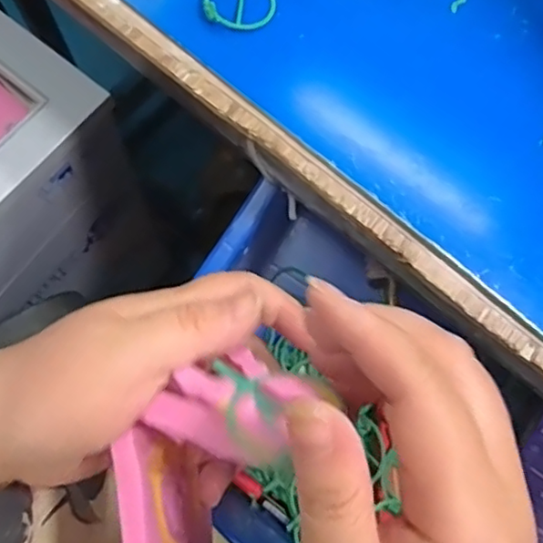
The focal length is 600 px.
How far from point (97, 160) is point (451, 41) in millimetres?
327

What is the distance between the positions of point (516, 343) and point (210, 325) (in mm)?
134

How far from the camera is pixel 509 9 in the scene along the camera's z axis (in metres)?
0.296

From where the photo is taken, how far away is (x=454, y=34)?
0.290m

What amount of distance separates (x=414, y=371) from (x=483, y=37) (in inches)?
7.95

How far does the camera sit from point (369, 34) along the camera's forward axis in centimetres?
28.9

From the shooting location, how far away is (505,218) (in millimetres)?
268

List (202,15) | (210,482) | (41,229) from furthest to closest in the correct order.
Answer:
(41,229) > (202,15) > (210,482)

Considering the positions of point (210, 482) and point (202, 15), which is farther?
point (202, 15)

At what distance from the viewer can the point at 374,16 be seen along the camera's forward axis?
0.957 feet

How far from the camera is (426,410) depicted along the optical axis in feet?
0.533

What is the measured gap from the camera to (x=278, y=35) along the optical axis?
283 mm

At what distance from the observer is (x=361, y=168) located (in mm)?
271

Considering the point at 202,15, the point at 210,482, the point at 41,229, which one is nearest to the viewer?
the point at 210,482

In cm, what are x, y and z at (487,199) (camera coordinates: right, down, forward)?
(9.6, -3.4, 27.0)

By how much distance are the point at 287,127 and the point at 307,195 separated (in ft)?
0.138

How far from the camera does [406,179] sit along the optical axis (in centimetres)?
27.0

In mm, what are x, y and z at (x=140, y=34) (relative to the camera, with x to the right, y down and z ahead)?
(-66, -121, 284)

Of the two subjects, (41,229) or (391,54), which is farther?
(41,229)

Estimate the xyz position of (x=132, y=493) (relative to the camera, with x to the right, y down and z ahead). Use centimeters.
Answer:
(-4.6, 7.1, 21.0)

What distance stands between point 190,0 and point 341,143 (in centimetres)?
10.7

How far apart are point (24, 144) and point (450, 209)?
319 mm
